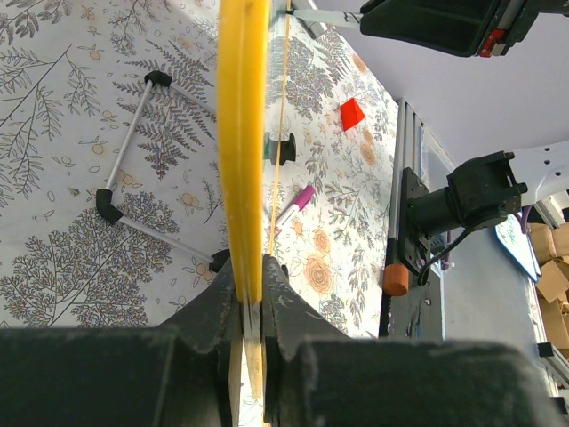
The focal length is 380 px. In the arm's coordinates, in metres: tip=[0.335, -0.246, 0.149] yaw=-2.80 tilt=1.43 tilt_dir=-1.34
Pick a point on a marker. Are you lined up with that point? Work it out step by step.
Marker: at (302, 199)
Spot straight below the gripper: (114, 329)
Error right in the image ≈ 0.176 m
Error up in the image ≈ 0.166 m
Image right, in the arm's axes = (cos(yaw), sin(yaw)) = (cos(-2.80), sin(-2.80)) = (-0.942, -0.335)
Image up, in the arm's axes = (-sin(yaw), cos(yaw)) = (0.335, -0.942)
Move = error right · image right + error up · image up = 0.176 · (-0.942, -0.335) + 0.166 · (0.335, -0.942) = (-0.110, -0.215) m
Goal = tip + move = (0.335, -0.246) + (-0.110, -0.215) = (0.225, -0.461) m
Length of the move = √((-0.110)² + (-0.215)²) = 0.242 m
Lined up (within 0.02 m)? 0.242 ≥ 0.02, so no
